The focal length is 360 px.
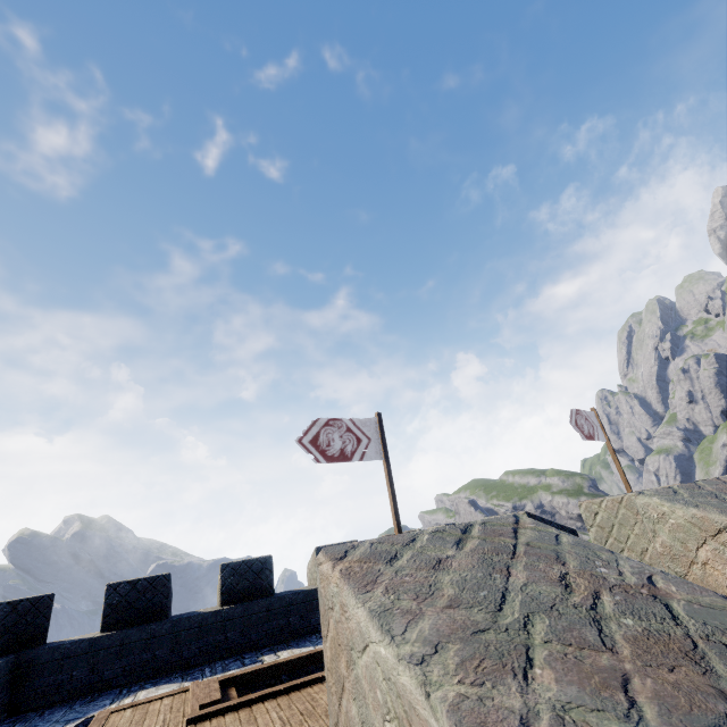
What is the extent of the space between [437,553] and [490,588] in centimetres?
34

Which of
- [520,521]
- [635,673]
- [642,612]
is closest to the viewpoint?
[635,673]

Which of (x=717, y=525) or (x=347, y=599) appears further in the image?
(x=717, y=525)

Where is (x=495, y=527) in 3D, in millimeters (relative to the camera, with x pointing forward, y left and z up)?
(2066, -752, -933)

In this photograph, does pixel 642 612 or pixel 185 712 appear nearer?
pixel 642 612

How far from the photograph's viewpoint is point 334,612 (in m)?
1.49

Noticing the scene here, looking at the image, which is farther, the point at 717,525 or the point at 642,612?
the point at 717,525

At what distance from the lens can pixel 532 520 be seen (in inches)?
85.7

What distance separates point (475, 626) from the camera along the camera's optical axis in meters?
1.20

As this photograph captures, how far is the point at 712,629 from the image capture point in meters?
1.19

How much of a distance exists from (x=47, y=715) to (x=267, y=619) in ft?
13.8

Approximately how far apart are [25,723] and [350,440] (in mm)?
8597

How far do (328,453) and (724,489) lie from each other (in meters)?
9.26

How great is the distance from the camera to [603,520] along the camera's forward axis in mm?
5859

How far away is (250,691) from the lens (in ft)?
24.0

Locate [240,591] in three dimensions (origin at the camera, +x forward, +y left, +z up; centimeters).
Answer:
(941, 319, -590)

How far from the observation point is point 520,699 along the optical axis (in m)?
0.92

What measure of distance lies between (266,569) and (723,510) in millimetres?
10096

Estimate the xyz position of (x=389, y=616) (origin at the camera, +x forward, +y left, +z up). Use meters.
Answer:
(1.25, -0.09, -0.87)

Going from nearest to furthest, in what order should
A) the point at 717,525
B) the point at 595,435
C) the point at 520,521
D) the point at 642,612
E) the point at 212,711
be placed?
the point at 642,612, the point at 520,521, the point at 717,525, the point at 212,711, the point at 595,435

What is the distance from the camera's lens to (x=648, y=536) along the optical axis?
527 cm

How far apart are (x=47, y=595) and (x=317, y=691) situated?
6990mm

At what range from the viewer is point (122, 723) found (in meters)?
5.79
